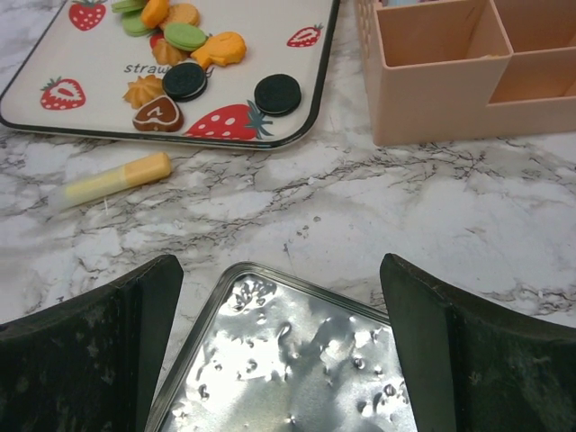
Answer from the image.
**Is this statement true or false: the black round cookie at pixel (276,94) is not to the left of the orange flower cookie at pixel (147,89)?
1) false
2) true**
2)

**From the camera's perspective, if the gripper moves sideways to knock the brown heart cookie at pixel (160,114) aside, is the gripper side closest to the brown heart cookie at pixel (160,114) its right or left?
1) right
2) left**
2)

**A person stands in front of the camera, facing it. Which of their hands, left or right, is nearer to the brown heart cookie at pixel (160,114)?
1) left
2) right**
2)

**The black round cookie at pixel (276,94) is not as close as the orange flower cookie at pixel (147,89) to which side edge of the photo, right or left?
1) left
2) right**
1)

